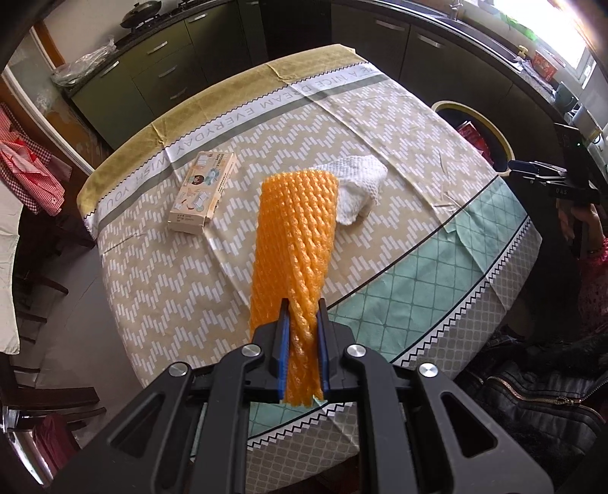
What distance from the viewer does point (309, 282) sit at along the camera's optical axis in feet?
0.387

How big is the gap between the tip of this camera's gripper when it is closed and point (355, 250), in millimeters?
130

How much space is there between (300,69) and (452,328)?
489mm

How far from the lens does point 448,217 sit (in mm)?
248

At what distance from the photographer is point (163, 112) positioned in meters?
1.297

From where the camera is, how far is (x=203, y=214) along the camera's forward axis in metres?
0.252

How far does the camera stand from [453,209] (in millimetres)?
251

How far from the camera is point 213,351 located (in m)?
0.216

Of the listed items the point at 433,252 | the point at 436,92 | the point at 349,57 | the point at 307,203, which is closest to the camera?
the point at 307,203

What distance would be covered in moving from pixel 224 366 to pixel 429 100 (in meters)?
1.024

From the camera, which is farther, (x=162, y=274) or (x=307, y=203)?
(x=162, y=274)

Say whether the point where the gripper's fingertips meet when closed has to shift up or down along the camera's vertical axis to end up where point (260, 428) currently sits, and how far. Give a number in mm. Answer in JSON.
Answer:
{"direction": "down", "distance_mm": 150}

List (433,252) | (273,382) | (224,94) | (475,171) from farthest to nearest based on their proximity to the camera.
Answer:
(224,94) → (475,171) → (433,252) → (273,382)

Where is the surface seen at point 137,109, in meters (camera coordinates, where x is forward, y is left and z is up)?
(1.114, 1.153, 0.978)

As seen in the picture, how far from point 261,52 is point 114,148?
4.262ft

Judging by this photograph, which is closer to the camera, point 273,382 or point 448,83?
point 273,382

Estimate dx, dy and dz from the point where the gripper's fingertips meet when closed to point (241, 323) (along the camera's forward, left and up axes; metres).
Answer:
(0.094, 0.062, -0.041)

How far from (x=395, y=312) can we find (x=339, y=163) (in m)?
0.169

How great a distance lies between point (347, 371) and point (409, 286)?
18.4cm

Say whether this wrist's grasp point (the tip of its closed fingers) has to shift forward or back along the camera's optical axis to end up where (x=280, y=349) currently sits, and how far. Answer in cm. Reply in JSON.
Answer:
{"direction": "back", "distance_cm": 5.3}

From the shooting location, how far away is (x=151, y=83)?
1036 millimetres

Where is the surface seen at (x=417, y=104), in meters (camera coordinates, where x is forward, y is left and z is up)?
(0.321, -0.206, 0.257)

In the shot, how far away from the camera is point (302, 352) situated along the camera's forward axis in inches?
3.86

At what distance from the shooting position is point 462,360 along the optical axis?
0.629 feet

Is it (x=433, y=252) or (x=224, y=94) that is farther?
(x=224, y=94)

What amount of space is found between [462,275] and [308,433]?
242 millimetres

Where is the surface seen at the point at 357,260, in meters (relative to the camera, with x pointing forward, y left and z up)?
(0.239, -0.058, -0.012)
